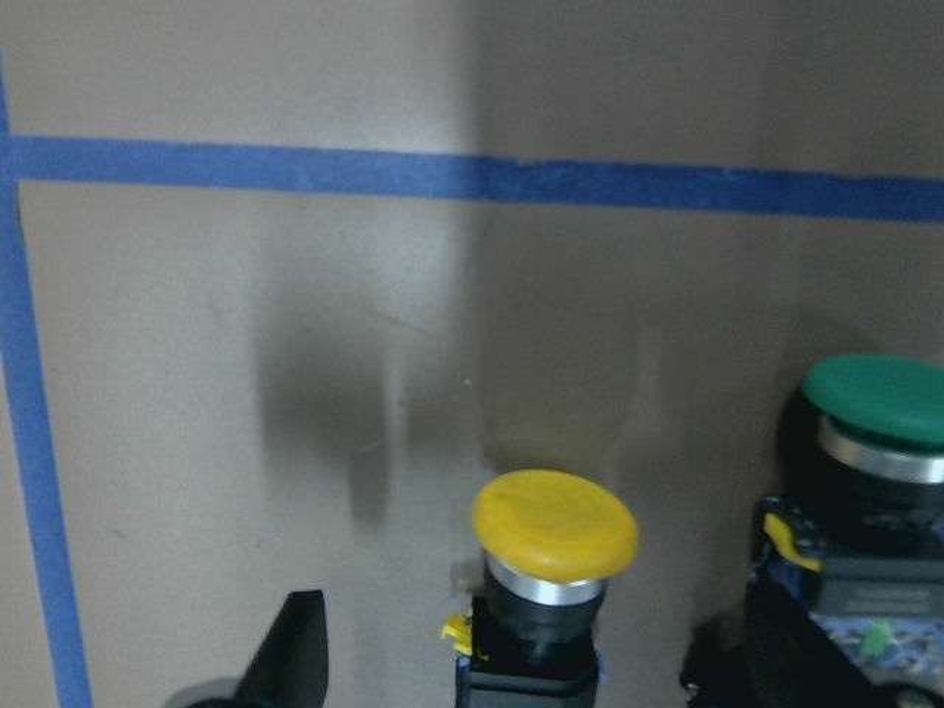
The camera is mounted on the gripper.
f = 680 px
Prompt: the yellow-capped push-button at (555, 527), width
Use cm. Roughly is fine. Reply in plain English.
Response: My estimate is 4 centimeters.

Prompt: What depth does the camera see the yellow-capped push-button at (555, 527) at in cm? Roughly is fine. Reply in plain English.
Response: I'd say 15 centimeters.

